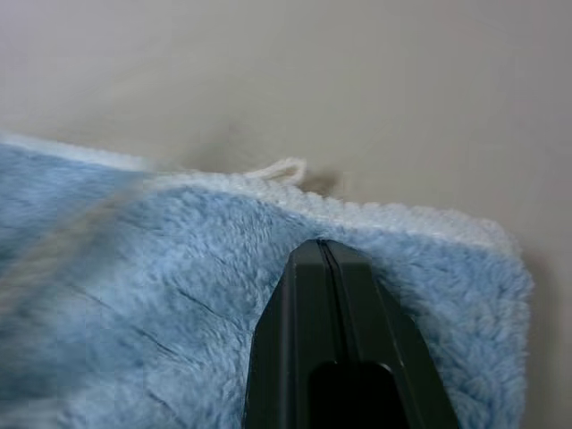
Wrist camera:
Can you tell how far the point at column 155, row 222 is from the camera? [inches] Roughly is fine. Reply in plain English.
The z-distance from the camera to the point at column 155, row 222 is 4 in.
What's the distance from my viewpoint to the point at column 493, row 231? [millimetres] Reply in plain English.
The camera is separated from the point at column 493, row 231 by 87 mm.
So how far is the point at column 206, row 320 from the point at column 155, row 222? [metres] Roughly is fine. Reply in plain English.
Measured in 3D, the distance from the point at column 206, row 320 to the point at column 155, row 222 is 0.03 m.
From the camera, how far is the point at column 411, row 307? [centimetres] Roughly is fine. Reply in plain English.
From the viewpoint of this photo, the point at column 411, row 307 is 8 cm away.
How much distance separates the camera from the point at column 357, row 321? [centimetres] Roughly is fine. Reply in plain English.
Along the camera's viewing axis, the point at column 357, row 321 is 6 cm out.
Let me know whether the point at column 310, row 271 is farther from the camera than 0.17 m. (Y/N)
N.
